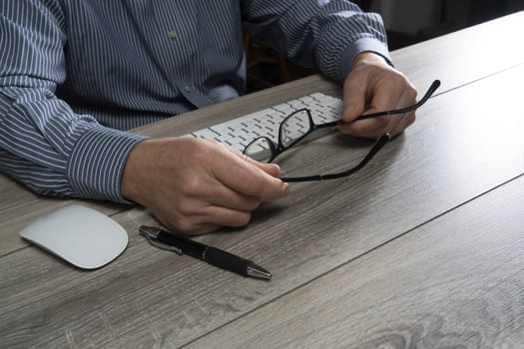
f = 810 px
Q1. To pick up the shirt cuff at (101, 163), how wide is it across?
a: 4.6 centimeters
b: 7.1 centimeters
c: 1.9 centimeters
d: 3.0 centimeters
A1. b

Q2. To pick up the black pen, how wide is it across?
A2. 1.3 centimeters

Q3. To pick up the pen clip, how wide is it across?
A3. 0.5 centimeters

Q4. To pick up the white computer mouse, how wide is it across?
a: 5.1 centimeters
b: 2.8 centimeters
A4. a

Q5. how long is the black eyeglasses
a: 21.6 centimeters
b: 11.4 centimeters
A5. a

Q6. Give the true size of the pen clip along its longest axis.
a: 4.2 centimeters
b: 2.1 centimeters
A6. a

